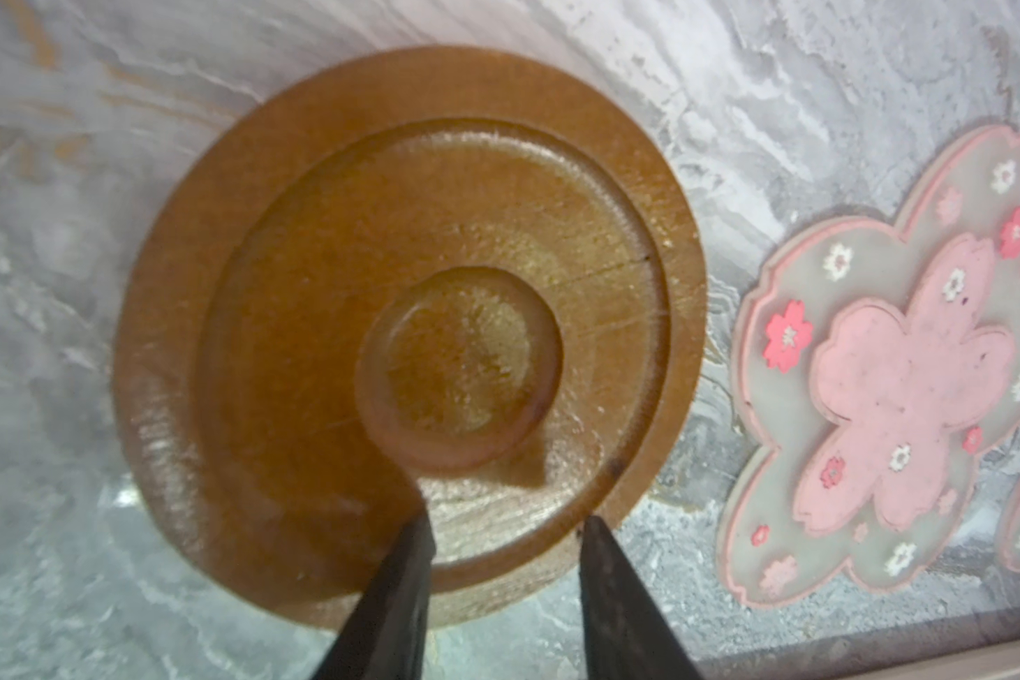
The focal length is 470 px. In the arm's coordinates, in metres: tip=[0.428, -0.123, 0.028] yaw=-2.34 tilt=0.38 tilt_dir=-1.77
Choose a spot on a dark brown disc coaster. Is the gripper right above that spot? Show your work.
Dark brown disc coaster: pixel (413, 297)
Going straight down, the gripper lands at: (490, 519)
Gap right in the picture ≈ -0.014 m
Gap up in the picture ≈ 0.048 m
Picture right, in the arm's axes = (cos(yaw), sin(yaw)) = (cos(-2.34), sin(-2.34)) = (-0.696, -0.718)
Picture up, in the arm's axes = (-sin(yaw), cos(yaw)) = (0.718, -0.696)
Move = gap right × picture right + gap up × picture up = -0.014 × (-0.696, -0.718) + 0.048 × (0.718, -0.696) = (0.044, -0.023) m
Goal = tip + move = (0.428, -0.123) + (0.044, -0.023) = (0.472, -0.146) m
Length of the move = √(0.044² + (-0.023)²) = 0.050 m
Lined up (within 0.02 m)? 0.050 ≥ 0.02, so no
